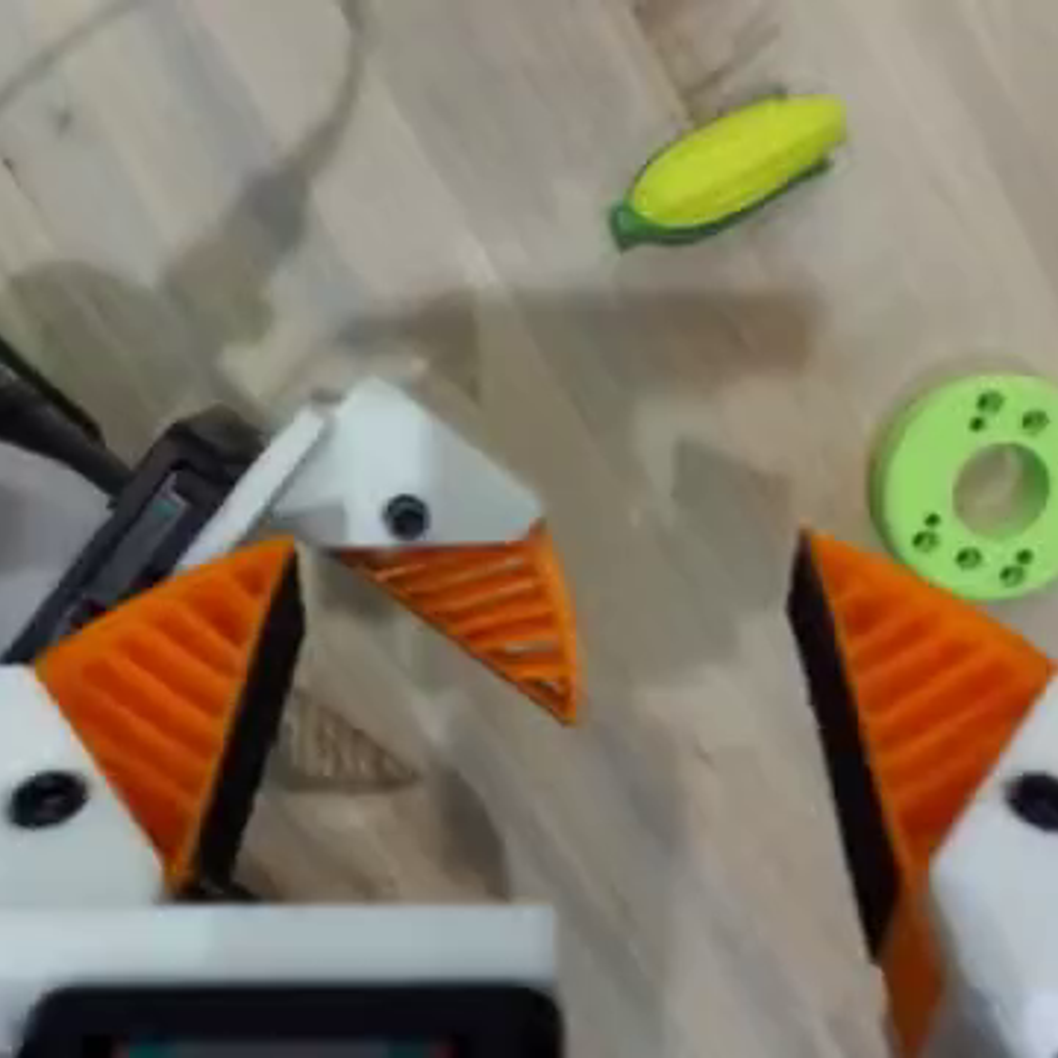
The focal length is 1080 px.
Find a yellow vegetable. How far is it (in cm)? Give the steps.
Pixel: (733, 163)
Opposite edges: (613, 232), (843, 101)
Apparent span = √((843 − 613)² + (232 − 101)²) = 265 px
Actual span ≈ 9.4 cm
Depth = focal length × actual span ÷ apparent span = 1080 × 9.4 ÷ 265 = 38.3 cm
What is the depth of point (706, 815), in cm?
45.5
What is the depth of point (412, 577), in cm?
26.2
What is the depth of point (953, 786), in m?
0.121
